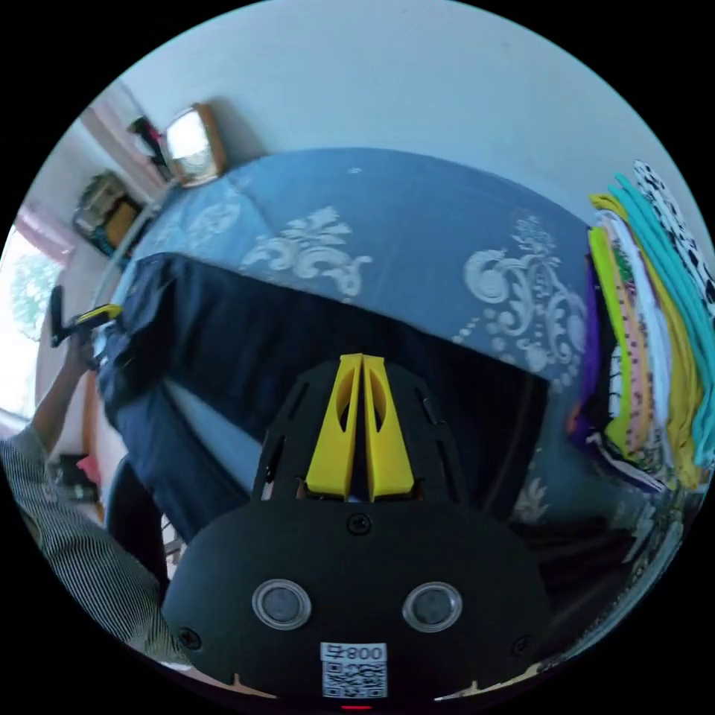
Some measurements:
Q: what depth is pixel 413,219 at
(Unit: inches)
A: 11.9
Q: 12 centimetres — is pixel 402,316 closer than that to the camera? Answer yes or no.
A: no
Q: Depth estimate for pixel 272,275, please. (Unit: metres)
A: 0.315
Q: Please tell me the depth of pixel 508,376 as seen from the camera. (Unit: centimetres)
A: 23.8
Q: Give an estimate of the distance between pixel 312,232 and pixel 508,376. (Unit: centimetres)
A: 38.6
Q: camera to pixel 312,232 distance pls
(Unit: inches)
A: 12.7
